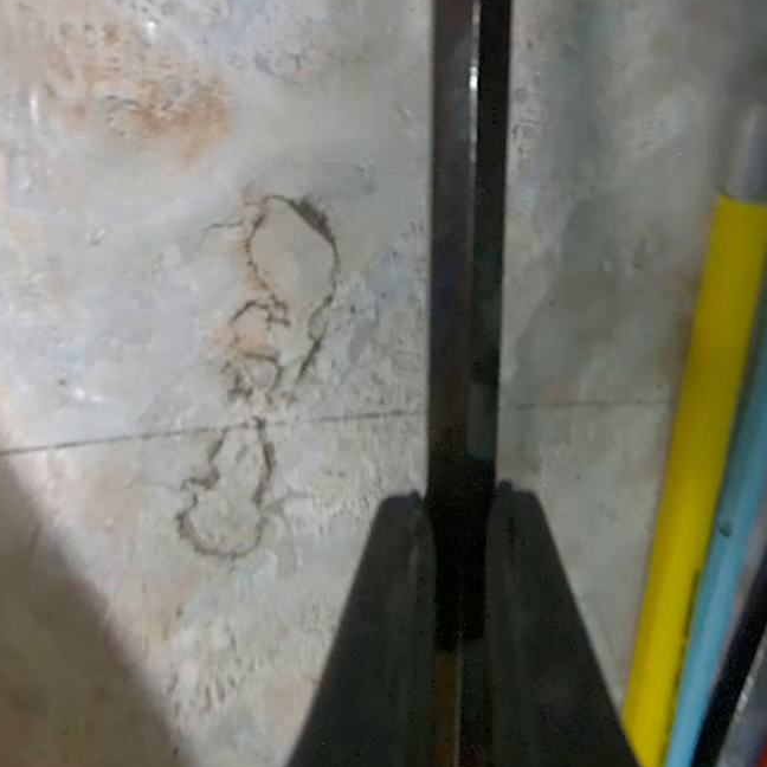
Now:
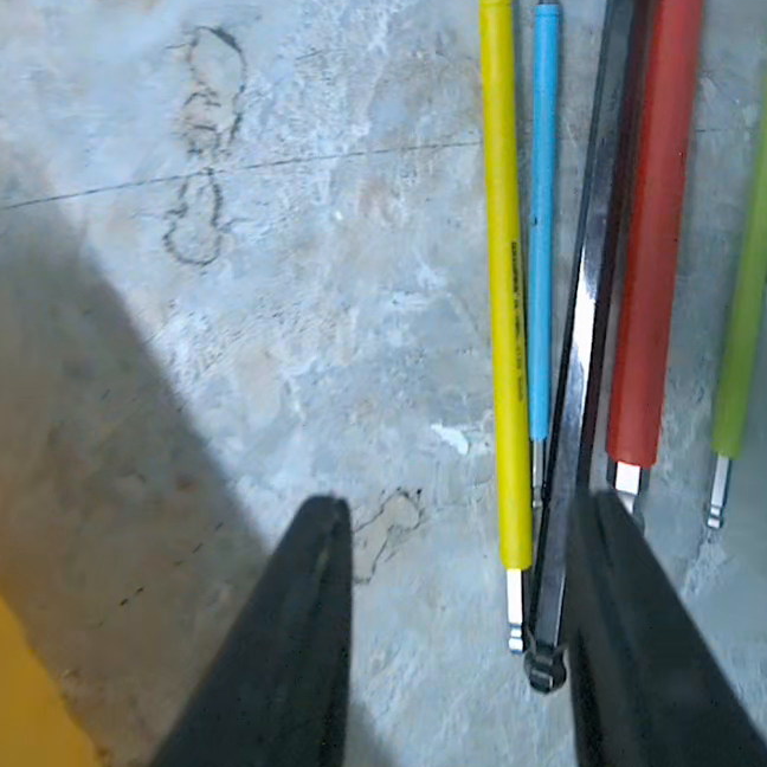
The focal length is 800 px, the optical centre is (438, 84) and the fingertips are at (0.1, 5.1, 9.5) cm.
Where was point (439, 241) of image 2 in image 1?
[582, 535]
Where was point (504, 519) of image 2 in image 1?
out of view
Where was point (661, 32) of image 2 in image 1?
out of view
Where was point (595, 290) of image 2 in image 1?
out of view
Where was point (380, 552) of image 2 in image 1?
out of view
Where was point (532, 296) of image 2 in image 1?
[702, 618]
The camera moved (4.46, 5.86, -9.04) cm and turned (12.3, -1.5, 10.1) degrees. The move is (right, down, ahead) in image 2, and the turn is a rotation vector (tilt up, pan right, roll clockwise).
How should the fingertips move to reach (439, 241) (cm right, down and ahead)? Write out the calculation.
Match in image 1: (582, 535)
Lens distortion: small
Corrected for the turn = (582, 535) rotated by (-12.3, 1.5, -10.1) degrees = (736, 758)
Disparity in y = 758 - 241 = 517 px
Pixels from centre = 758 - 84 = 674 px
Depth = (focal length * move down - pixels from centre * move ahead) / disparity = (800 * 5.86 - 674 * (-9.04)) / 517 = (4688 - (-6092.96)) / 517 = 10780.96 / 517 = 20.9 cm
Right of the camera ~ 0.0 cm
Down from the camera ~ 3.8 cm
From the fingertips = (right, down, depth) - fingertips = (0.0, 3.8, 20.9) - (0.1, 5.1, 9.5) = (-0.1, -1.3, 11.4) cm
Between the fingers? no
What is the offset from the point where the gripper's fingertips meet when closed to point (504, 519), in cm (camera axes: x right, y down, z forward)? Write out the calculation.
Match in image 1: out of view, so can't triangulate
Estimated depth ~ 20.6 cm
Right of the camera ~ 1.7 cm
Down from the camera ~ 10.5 cm
From the fingertips = (right, down, depth) - fingertips = (1.7, 10.5, 20.6) - (0.1, 5.1, 9.5) = (1.6, 5.4, 11.1) cm
Between the fingers? no
